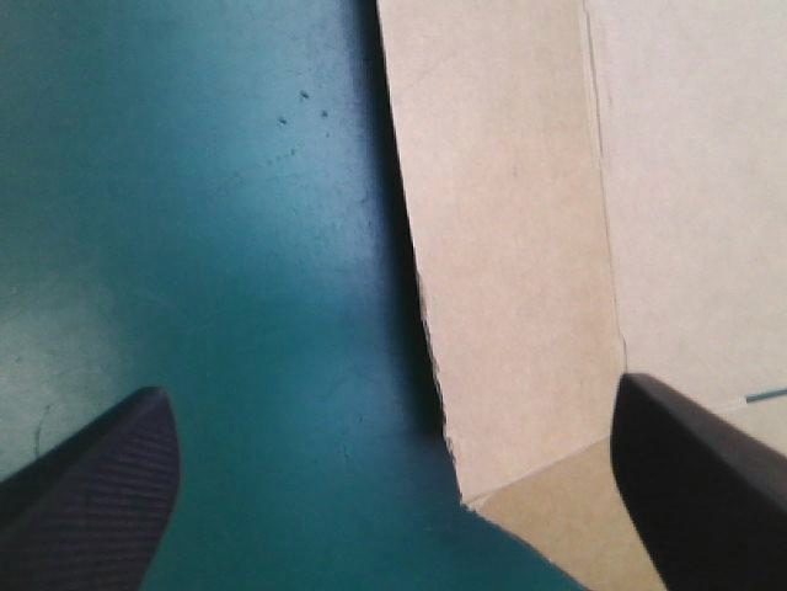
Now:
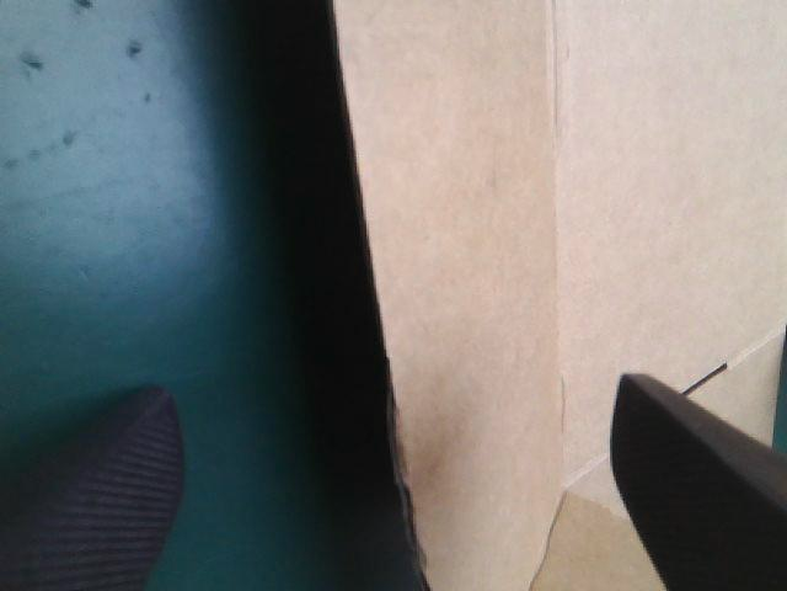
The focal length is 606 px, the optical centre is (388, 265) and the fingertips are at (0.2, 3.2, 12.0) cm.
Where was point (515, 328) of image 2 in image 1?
[541, 270]
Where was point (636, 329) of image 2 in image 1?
[712, 314]
